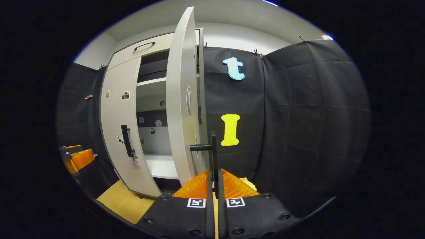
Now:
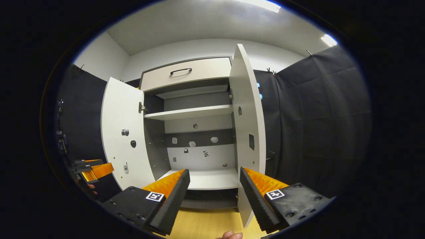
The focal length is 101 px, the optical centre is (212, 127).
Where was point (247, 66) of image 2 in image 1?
[186, 25]
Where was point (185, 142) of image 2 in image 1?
[151, 122]
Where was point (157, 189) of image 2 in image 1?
on the gripper
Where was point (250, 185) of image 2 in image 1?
on the gripper
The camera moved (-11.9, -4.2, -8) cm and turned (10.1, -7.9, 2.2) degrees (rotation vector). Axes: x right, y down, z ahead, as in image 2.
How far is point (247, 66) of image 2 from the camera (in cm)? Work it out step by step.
Match in image 1: (186, 25)
Lens distortion: too large to triangulate
Depth by eye ≈ 16.6 cm
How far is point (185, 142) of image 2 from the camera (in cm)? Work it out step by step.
Match in image 1: (151, 122)
Lens distortion: too large to triangulate
Depth by eye ≈ 67.6 cm
